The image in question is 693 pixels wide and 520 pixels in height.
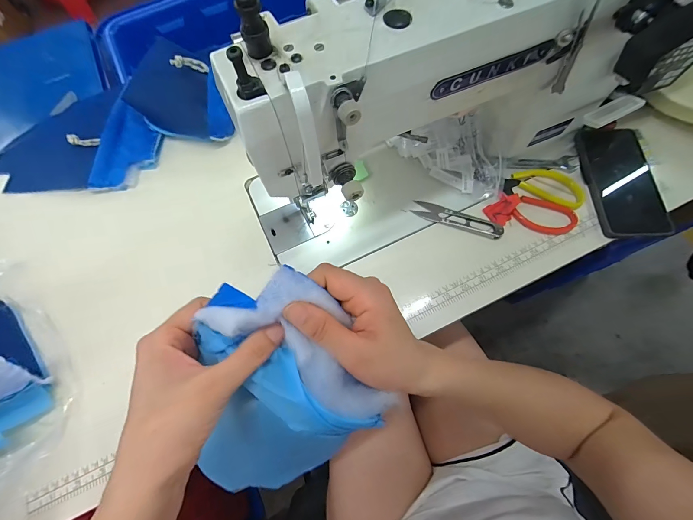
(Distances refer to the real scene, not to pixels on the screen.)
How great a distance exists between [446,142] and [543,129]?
0.118 m

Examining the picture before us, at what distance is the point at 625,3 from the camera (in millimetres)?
263

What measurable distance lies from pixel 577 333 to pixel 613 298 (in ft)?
0.494

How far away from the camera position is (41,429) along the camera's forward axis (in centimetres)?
33.8

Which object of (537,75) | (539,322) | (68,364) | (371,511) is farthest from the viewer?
(539,322)

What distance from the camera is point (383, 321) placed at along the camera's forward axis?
0.740ft

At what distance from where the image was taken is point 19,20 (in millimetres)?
1561

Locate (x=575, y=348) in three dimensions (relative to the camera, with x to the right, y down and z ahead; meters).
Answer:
(0.708, 0.274, 0.967)

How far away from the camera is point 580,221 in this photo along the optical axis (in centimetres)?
39.6

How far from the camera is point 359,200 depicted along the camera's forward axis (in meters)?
0.428

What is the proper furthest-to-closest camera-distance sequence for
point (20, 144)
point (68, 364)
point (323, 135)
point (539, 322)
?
point (539, 322) > point (20, 144) > point (68, 364) > point (323, 135)

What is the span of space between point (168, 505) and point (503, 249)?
0.400m

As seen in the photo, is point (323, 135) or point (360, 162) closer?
point (323, 135)

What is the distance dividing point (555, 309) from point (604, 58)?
0.865 m

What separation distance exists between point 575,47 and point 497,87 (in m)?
0.065

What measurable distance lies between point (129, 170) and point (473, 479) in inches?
25.80

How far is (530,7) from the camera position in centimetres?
23.6

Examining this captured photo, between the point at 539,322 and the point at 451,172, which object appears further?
the point at 539,322

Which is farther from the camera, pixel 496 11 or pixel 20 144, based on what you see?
pixel 20 144

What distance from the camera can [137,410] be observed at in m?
0.194

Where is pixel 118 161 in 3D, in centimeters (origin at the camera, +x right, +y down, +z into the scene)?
(-33.5, -14.4, 45.8)

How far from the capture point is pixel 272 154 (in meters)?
0.250

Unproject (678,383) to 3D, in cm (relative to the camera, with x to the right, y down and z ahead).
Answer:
(84.8, 31.5, 79.9)
